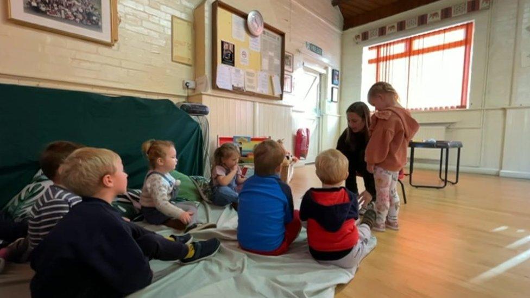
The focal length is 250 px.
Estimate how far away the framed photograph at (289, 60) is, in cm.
448.8
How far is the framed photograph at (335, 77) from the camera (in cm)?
579.7
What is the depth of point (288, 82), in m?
4.504
